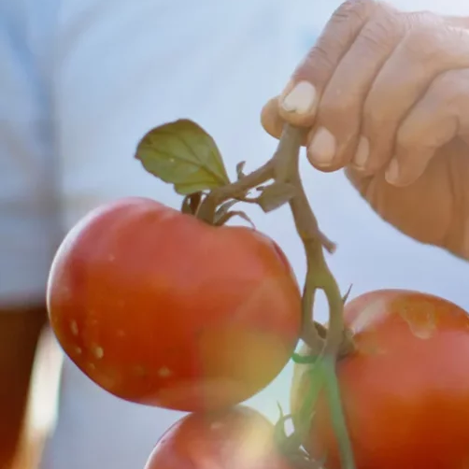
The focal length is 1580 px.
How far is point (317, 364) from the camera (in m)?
0.490
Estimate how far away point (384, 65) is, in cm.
55.3
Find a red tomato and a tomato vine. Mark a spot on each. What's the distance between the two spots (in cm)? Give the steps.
Red tomato: at (173, 306), depth ≈ 48.6 cm
Tomato vine: at (313, 335), depth ≈ 49.4 cm
Difference across the image ≈ 4.3 cm
Depth difference = 49.4 − 48.6 = 0.8 cm
Straight-line distance = √(difference across the image² + depth difference²) = √(4.3² + 0.8²) = 4.4 cm
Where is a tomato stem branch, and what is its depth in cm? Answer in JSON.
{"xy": [326, 347], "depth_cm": 49.3}
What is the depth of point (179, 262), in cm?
48.8
